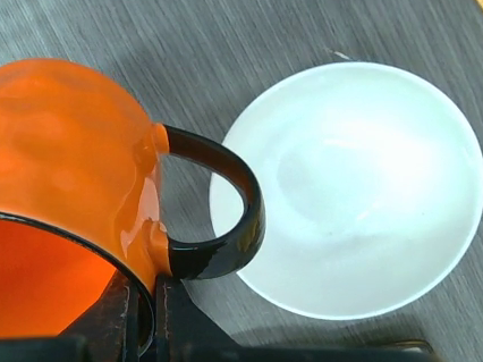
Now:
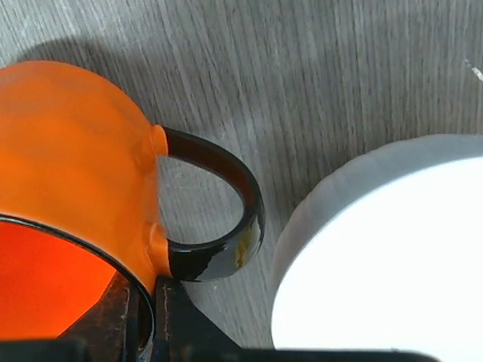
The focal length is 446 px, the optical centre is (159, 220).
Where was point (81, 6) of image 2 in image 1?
hidden
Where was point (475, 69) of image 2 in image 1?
[336, 52]
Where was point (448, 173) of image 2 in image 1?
[284, 88]
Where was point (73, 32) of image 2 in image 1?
hidden
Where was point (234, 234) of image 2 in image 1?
moved
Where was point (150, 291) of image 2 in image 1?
on the gripper
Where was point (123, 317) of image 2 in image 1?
on the gripper
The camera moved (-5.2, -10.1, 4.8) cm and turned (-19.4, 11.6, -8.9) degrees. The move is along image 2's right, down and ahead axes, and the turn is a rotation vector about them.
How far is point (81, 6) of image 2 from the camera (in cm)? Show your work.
Same point in image 1: hidden, so can't triangulate
Depth ≈ 16.8 cm
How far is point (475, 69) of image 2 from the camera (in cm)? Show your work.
Same point in image 1: (336, 52)
Lens distortion: too large to triangulate
Depth ≈ 17.0 cm
